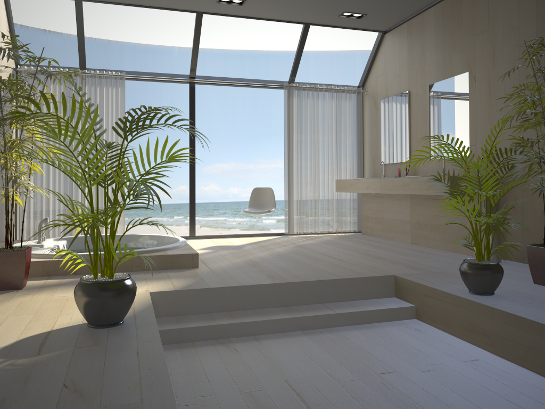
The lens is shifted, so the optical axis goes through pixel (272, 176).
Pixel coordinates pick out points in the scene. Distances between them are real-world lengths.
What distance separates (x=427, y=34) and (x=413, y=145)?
129cm

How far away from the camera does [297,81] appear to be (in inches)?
665

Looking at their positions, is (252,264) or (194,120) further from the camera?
(194,120)

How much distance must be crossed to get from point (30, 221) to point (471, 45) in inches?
205

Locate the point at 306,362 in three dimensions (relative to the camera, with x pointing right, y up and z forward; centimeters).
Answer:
(19, -101, 255)

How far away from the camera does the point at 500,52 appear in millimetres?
4399

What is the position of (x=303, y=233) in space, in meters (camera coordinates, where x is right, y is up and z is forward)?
(0.42, -0.79, 6.47)

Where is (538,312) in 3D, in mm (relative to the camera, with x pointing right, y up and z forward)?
(1444, -737, 2554)

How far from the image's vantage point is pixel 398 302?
3463 mm

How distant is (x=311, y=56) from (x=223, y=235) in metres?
12.0

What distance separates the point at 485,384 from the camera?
2.26 m

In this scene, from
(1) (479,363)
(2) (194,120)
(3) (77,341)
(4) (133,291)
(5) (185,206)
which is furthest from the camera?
(5) (185,206)

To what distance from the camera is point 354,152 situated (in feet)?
22.3

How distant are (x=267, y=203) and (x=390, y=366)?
3718 millimetres

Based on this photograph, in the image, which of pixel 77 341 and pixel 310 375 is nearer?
pixel 77 341

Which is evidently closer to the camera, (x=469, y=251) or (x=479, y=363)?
(x=479, y=363)

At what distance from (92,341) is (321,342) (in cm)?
137

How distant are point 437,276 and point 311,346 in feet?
4.33

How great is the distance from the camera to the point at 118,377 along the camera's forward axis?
1.71m

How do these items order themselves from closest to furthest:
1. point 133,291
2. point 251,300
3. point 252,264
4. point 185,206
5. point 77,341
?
point 77,341, point 133,291, point 251,300, point 252,264, point 185,206

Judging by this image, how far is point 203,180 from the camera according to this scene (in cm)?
1645

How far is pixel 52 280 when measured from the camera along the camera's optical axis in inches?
138

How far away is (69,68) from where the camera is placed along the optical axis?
5.75m
